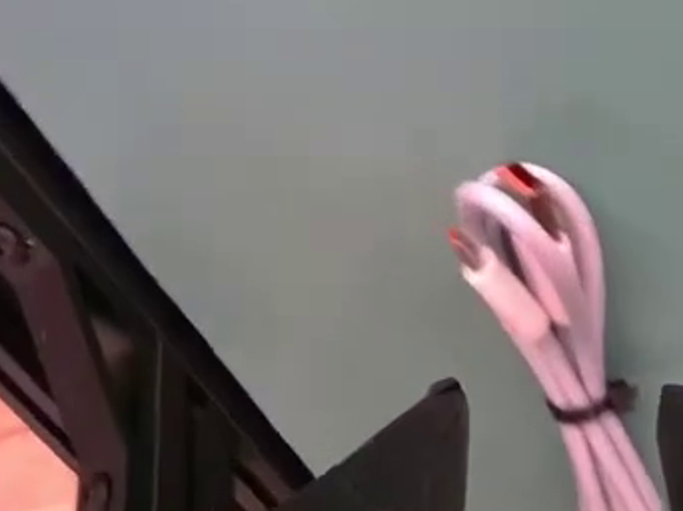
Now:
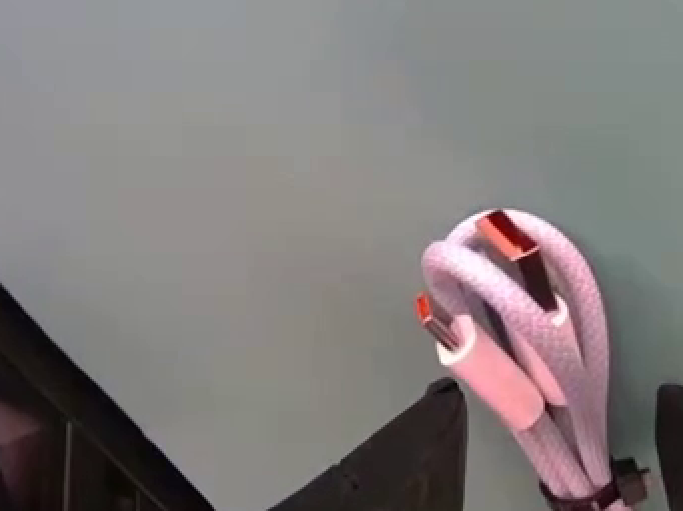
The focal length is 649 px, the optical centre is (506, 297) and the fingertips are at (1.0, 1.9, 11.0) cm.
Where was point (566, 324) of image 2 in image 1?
[568, 253]
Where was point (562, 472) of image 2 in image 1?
[563, 383]
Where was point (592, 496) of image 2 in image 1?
[588, 406]
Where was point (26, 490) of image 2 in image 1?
[129, 392]
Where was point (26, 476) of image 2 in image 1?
[129, 381]
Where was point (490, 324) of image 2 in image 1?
[505, 255]
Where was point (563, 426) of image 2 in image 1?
[565, 344]
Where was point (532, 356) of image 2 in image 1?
[539, 276]
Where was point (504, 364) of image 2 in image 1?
[516, 287]
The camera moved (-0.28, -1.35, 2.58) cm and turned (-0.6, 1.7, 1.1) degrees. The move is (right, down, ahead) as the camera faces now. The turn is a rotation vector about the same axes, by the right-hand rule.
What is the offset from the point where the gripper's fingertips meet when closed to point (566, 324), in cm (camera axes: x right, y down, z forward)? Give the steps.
Same point in image 1: (568, 253)
Lens distortion: small
With the camera's turn undone = (568, 253) rotated by (0.6, -1.7, -1.1) degrees = (548, 245)
Disparity in y = 245 − 324 = -79 px
Pixels from centre = 245 − 297 = -52 px
Depth = (focal length × move down − pixels from centre × move ahead) ÷ disparity = (649 × (-1.35) − (-52) × 2.58) ÷ (-79) = (-876.15 − (-134.16)) ÷ (-79) = -741.99 ÷ (-79) = 9.4 cm
Right of the camera = (x − centre x) × depth ÷ focal length = (566 − 506) × 9.4 ÷ 649 = 0.9 cm
Down from the camera = (y − centre y) × depth ÷ focal length = (324 − 297) × 9.4 ÷ 649 = 0.4 cm
Offset = (right, down, depth) − fingertips = (0.9, 0.4, 9.4) − (1.0, 1.9, 11.0) = (-0.1, -1.5, -1.6) cm
Is that point where the fingertips would close? no
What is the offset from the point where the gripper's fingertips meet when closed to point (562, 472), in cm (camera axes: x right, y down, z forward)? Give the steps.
Same point in image 1: (563, 383)
Lens distortion: small
With the camera's turn undone = (563, 383) rotated by (0.6, -1.7, -1.1) degrees = (545, 375)
Disparity in y = 375 − 472 = -97 px
Pixels from centre = 375 − 297 = 78 px
Depth = (focal length × move down − pixels from centre × move ahead) ÷ disparity = (649 × (-1.35) − 78 × 2.58) ÷ (-97) = (-876.15 − 201.24) ÷ (-97) = -1077.39 ÷ (-97) = 11.1 cm
Right of the camera = (x − centre x) × depth ÷ focal length = (562 − 506) × 11.1 ÷ 649 = 1.0 cm
Down from the camera = (y − centre y) × depth ÷ focal length = (472 − 297) × 11.1 ÷ 649 = 3.0 cm
Offset = (right, down, depth) − fingertips = (1.0, 3.0, 11.1) − (1.0, 1.9, 11.0) = (0.0, 1.1, 0.1) cm
Is that point where the fingertips would close? maybe
